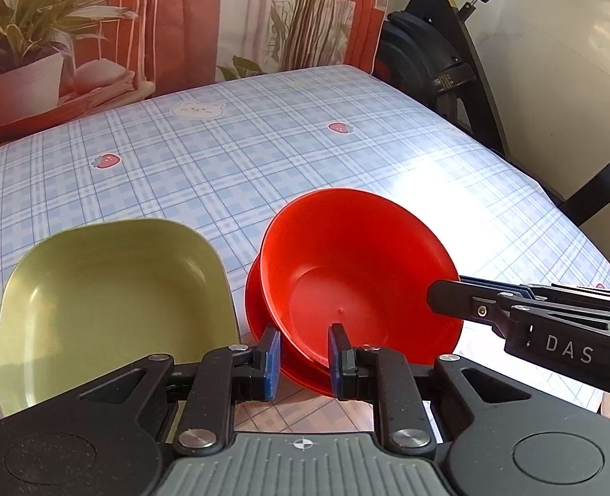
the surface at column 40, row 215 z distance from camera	249 mm.
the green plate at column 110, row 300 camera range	201 mm.
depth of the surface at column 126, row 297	205 mm.
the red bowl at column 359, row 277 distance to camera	215 mm.
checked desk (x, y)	column 213, row 159
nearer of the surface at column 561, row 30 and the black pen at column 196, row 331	Not in view.
